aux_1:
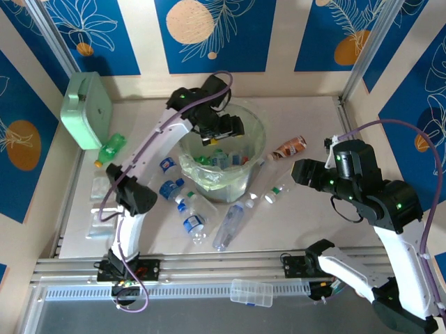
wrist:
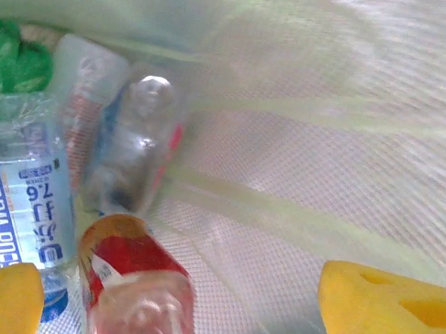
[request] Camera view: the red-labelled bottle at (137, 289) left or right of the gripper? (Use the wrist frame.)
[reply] left
